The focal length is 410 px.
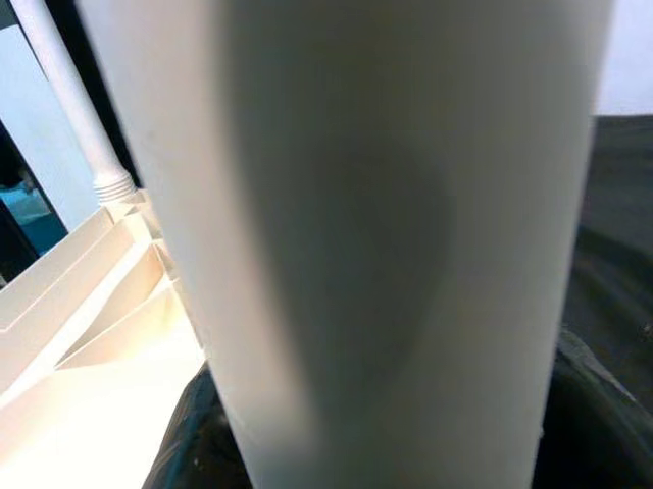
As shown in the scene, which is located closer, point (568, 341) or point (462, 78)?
point (462, 78)

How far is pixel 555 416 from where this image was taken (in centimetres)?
6.4

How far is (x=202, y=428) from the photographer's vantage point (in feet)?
0.207

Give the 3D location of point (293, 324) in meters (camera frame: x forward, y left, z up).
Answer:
(0.052, 0.004, -0.011)

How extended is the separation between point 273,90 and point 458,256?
0.028m

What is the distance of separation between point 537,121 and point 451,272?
0.065 ft

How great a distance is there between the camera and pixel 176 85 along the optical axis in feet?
0.146

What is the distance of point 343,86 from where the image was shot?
0.134ft

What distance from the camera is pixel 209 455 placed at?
0.062 m

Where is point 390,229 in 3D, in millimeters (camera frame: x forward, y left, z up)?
(46, -7, 1)

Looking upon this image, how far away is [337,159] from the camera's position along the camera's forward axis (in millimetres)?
43

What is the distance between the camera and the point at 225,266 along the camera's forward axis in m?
0.052

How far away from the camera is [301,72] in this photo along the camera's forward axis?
40 millimetres

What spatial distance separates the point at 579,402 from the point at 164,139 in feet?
0.223

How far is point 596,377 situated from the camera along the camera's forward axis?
0.061 meters

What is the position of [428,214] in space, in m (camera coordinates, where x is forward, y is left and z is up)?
(0.046, -0.011, 0.003)

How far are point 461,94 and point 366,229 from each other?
17 millimetres

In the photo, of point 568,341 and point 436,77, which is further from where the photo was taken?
point 568,341

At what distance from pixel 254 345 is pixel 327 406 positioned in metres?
0.013

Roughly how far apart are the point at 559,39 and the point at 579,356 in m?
0.047
